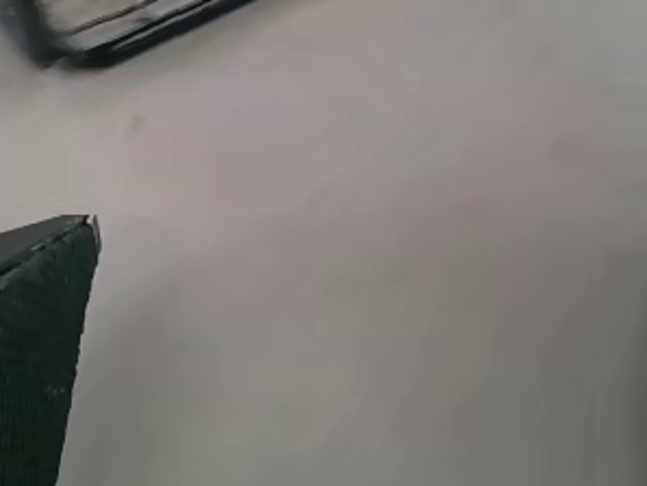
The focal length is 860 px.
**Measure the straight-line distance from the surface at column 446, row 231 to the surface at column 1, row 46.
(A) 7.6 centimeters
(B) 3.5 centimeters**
A

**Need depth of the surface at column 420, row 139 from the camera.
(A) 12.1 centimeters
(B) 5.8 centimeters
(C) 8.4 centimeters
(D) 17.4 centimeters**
A

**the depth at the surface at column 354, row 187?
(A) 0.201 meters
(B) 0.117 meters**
B

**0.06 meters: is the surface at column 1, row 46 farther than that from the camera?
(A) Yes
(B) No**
A

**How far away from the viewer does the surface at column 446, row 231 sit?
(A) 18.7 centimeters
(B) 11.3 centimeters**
B

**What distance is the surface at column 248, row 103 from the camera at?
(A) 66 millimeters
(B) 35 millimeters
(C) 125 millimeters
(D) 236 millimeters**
C

